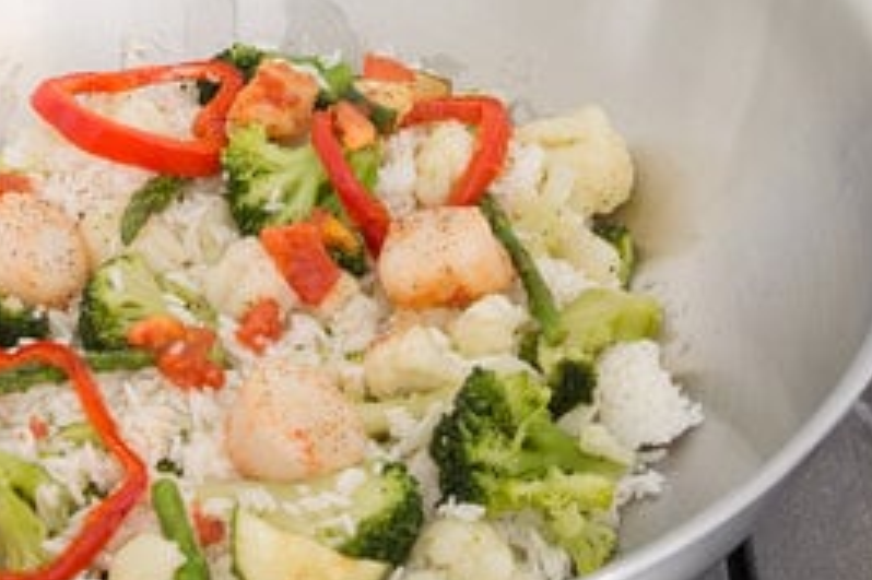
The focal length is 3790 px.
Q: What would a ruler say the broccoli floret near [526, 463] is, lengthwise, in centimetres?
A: 5.1cm
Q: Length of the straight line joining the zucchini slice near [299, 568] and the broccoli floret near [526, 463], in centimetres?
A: 6.7cm
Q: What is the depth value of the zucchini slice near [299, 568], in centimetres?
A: 84.5cm
